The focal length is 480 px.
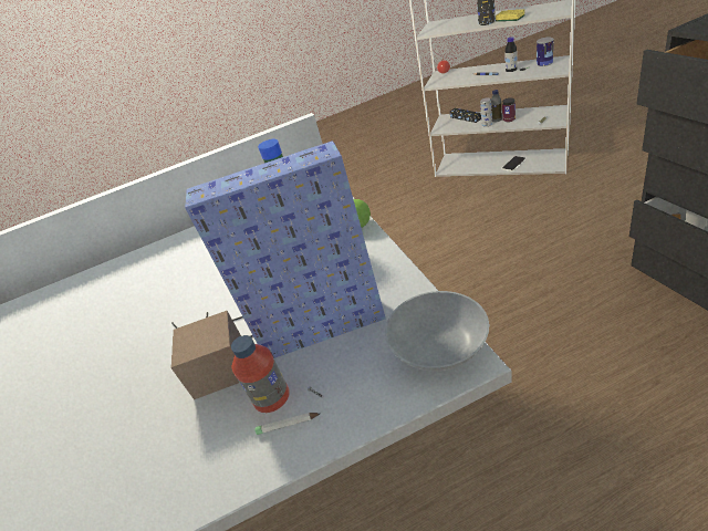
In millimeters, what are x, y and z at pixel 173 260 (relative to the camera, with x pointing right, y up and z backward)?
(-408, 11, -1086)

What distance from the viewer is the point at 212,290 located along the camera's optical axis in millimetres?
962

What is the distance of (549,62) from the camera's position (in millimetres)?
2259

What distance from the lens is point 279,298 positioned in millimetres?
711

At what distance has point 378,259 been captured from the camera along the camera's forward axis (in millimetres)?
915

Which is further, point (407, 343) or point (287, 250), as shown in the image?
point (407, 343)

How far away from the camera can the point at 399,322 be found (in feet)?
2.42

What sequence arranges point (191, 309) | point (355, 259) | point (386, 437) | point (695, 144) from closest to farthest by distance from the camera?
point (386, 437) < point (355, 259) < point (191, 309) < point (695, 144)

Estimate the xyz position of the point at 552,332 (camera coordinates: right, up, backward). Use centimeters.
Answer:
(70.2, -23.6, -170.1)

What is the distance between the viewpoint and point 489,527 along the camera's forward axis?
126.6 cm

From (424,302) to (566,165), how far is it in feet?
6.53

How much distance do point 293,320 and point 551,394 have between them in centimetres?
110.4

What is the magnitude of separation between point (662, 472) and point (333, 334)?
1.07 meters

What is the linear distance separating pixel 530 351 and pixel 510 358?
75 mm

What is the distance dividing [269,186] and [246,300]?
18.3 cm

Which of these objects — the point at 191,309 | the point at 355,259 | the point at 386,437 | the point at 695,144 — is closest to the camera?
the point at 386,437

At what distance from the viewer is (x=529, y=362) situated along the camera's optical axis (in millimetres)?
1628

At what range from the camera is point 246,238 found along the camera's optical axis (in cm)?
64.2

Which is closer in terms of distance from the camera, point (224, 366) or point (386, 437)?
point (386, 437)

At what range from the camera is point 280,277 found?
27.19 inches

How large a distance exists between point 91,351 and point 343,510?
0.86m

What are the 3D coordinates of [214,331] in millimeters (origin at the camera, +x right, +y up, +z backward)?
(-216, -101, -742)

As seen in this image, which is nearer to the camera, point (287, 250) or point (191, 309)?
point (287, 250)
